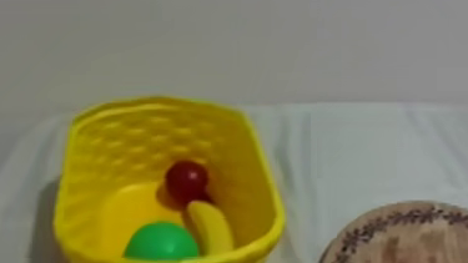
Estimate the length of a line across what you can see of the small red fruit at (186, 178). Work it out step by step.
Actual size: about 4.7 cm
Endpoints: (184, 160), (189, 202)
Size in the image = sqrt((189 - 184)^2 + (202 - 160)^2) = 42 px
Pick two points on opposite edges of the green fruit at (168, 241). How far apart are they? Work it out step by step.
Actual size: about 6.0 cm
Endpoints: (130, 241), (195, 241)
Size in the image = 195 - 130 = 65 px
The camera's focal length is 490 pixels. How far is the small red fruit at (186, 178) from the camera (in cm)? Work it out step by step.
Depth = focal length * actual size / size in the image = 490 * 4.7 / 42 = 54.8 cm
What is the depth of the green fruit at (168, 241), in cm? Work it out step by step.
Depth = focal length * actual size / size in the image = 490 * 6.0 / 65 = 45.2 cm
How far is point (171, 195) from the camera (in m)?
0.542
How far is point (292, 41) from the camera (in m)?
0.664
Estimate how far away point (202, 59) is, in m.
0.676
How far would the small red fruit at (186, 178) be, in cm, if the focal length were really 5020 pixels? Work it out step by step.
Depth = focal length * actual size / size in the image = 5020 * 4.7 / 42 = 561.8 cm
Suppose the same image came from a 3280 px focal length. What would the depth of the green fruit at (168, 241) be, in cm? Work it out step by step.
Depth = focal length * actual size / size in the image = 3280 * 6.0 / 65 = 302.8 cm
